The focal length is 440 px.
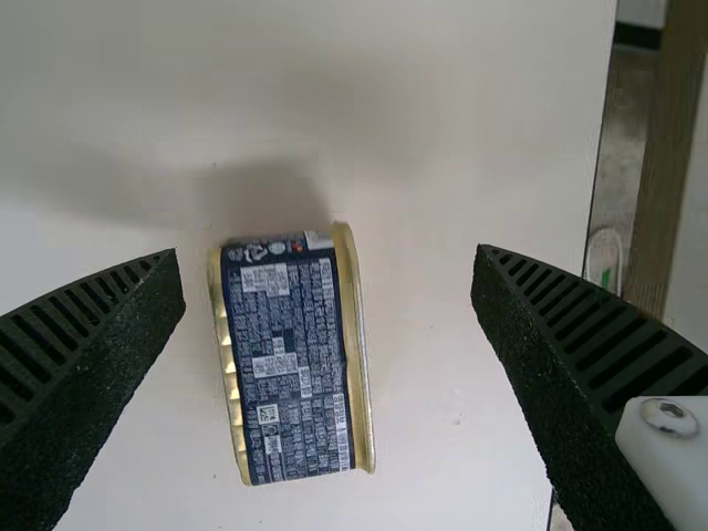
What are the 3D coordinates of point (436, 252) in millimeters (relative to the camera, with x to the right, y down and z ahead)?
(40, -6, 212)

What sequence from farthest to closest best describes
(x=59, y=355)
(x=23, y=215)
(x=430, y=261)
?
(x=430, y=261)
(x=23, y=215)
(x=59, y=355)

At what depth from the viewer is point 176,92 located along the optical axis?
0.174 meters

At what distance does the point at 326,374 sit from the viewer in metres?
0.150

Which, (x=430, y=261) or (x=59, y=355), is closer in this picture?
(x=59, y=355)

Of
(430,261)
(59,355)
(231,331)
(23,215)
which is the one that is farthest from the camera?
(430,261)

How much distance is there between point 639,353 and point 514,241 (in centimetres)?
15.2

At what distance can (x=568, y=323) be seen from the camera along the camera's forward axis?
83mm

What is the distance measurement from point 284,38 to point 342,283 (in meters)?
0.109

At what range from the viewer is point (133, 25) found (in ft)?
0.545

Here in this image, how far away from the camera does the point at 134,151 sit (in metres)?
0.173

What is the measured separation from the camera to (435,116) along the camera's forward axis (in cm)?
19.8

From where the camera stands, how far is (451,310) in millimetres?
221

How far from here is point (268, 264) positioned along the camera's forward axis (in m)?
0.140

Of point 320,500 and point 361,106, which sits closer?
point 361,106

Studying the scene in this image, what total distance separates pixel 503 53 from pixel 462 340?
5.54 inches

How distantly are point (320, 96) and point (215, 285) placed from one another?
0.318ft

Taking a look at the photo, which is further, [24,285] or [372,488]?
[372,488]

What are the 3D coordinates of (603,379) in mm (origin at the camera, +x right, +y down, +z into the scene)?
(41, 19, 71)

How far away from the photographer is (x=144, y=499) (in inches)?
7.97

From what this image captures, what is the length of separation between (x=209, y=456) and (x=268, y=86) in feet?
0.562

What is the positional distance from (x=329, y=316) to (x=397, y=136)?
94mm

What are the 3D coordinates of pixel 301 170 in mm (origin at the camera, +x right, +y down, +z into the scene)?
(-23, -41, 192)
